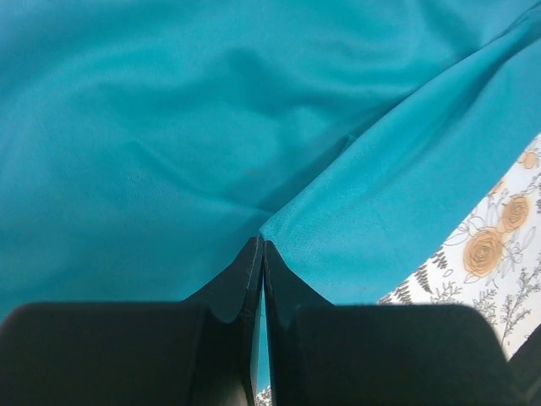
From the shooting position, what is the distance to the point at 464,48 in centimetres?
21.0

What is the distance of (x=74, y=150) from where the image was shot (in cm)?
15.9

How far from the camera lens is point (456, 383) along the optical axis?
0.094 feet

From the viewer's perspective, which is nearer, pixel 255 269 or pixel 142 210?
pixel 255 269

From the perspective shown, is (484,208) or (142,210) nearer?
(142,210)

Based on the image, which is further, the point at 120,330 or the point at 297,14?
the point at 297,14

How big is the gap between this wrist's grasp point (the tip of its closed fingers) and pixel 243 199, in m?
0.047

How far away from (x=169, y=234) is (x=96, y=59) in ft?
0.302

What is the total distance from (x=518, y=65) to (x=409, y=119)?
90 millimetres

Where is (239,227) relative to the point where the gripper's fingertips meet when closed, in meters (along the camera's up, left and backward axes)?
(0.006, 0.012, -0.039)

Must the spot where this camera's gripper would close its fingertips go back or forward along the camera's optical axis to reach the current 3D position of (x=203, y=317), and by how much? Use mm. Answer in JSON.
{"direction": "back", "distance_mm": 116}

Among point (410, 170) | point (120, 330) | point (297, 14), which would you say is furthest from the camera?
point (410, 170)

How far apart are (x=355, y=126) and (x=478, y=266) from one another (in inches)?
6.52

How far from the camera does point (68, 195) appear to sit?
0.162m

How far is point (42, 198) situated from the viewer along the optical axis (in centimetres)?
15.9

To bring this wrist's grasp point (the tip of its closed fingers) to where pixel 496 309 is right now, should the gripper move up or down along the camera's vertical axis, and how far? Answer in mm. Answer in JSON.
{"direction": "down", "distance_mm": 71}

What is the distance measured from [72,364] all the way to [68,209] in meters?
0.156

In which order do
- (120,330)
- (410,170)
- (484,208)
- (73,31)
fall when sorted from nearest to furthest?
(120,330)
(73,31)
(410,170)
(484,208)

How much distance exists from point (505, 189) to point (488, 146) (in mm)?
56

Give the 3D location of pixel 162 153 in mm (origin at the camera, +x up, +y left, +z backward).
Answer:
(28, 53, -174)

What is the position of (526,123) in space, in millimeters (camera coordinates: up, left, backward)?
(57, -182, -227)

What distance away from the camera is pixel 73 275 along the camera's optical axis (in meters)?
0.170

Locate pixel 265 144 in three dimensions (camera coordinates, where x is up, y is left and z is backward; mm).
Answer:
(35, -1, -190)

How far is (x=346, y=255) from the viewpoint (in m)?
0.201

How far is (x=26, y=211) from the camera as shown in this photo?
0.519 ft

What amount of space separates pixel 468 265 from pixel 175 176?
0.235 m

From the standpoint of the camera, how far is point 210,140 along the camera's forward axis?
18.1cm
